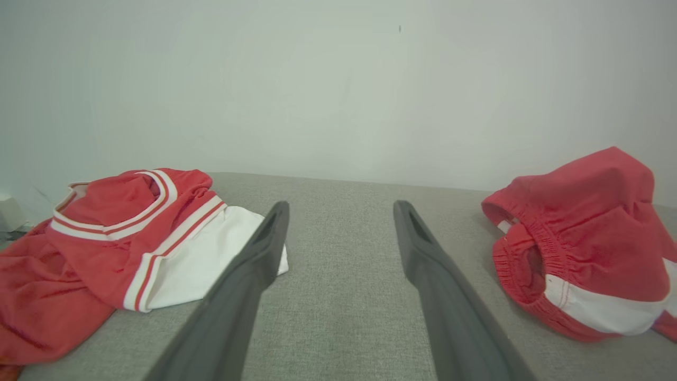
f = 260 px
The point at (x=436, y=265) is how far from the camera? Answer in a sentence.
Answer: The distance from the camera to the point at (x=436, y=265) is 7.5 centimeters.
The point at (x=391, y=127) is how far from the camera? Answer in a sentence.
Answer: The distance from the camera to the point at (x=391, y=127) is 54.4 centimeters.
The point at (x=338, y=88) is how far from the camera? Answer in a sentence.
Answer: The distance from the camera to the point at (x=338, y=88) is 50.6 centimeters.
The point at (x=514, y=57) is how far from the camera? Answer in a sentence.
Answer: The distance from the camera to the point at (x=514, y=57) is 48.1 centimeters.
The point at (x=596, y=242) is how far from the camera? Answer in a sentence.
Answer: The distance from the camera to the point at (x=596, y=242) is 20.5 centimeters.
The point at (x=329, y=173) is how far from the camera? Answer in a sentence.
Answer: The distance from the camera to the point at (x=329, y=173) is 59.1 centimeters.
